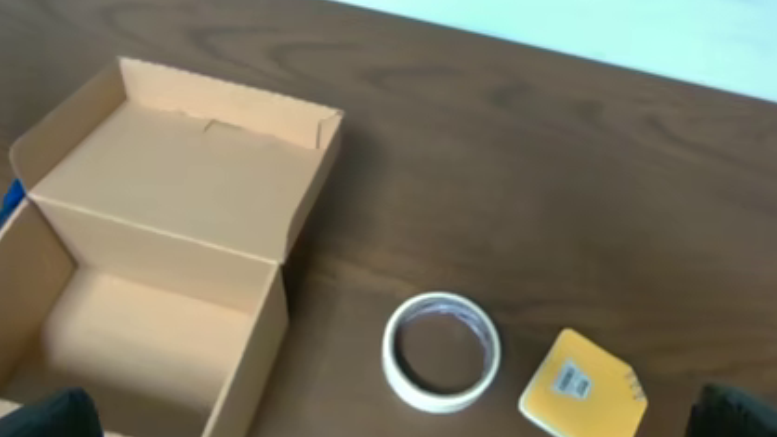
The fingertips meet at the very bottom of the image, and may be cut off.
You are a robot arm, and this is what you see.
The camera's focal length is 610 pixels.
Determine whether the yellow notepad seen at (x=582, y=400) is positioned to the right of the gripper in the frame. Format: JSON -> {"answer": true}
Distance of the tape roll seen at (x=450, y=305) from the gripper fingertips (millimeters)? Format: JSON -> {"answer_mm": 401}
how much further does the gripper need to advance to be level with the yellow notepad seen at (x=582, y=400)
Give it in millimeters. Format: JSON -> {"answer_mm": 284}
